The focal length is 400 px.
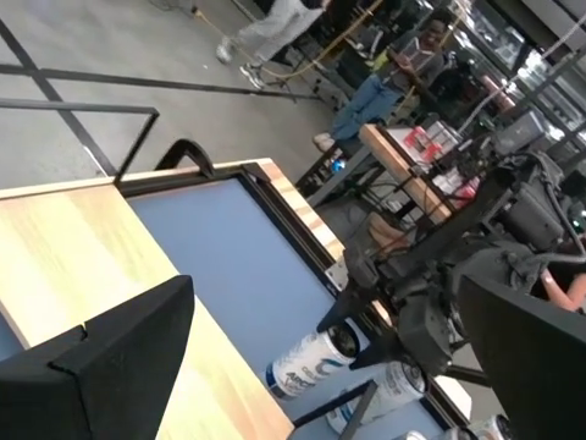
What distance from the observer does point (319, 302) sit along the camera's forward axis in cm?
79.7

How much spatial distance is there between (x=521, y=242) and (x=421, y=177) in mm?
1749

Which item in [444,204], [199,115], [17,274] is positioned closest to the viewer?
[17,274]

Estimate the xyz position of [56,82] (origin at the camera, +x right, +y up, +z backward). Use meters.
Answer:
(-1.242, 0.722, -2.057)

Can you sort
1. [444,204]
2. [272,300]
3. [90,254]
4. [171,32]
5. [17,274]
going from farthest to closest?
[171,32], [444,204], [272,300], [90,254], [17,274]

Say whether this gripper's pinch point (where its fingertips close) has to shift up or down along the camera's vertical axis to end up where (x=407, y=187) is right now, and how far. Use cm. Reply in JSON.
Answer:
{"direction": "up", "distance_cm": 19.2}

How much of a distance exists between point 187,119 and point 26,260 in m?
2.471

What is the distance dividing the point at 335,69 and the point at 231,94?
1.582 m

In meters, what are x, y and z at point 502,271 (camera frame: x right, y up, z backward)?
(0.220, -0.055, -0.415)

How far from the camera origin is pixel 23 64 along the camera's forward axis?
1.986 meters

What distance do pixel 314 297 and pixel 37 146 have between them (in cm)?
154.8

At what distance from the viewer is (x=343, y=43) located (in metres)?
4.305

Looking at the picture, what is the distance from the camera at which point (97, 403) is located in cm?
6.3

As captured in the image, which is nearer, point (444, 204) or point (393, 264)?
point (393, 264)

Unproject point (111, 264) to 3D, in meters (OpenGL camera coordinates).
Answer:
(-0.218, -0.054, -0.472)

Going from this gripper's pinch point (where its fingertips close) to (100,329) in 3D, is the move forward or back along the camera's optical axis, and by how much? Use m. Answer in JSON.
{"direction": "back", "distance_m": 0.038}

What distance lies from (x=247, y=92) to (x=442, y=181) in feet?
7.755

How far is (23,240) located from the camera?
42.0 centimetres

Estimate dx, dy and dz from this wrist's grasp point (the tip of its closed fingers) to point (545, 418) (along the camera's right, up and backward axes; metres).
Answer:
(0.040, -0.018, 0.034)

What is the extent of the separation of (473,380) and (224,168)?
0.660 meters

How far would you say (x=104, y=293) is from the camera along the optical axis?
444 millimetres

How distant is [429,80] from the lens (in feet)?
12.305

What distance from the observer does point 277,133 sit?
366.4 centimetres

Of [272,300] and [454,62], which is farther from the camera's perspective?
[454,62]

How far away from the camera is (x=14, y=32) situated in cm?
208.6

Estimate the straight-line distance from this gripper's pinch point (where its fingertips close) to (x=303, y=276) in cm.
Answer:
71.3

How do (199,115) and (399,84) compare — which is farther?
(399,84)
